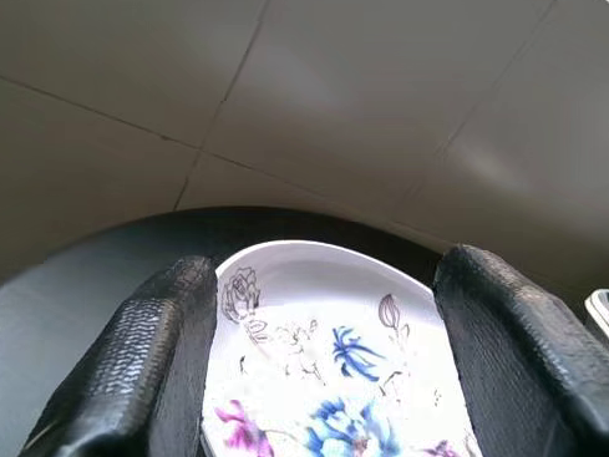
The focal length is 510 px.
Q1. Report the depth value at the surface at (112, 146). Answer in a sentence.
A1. The surface at (112, 146) sits about 39.8 cm away.

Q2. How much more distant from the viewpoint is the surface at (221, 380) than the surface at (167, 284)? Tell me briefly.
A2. Roughly 14.4 cm farther from the camera.

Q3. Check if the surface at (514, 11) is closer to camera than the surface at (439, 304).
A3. Nope

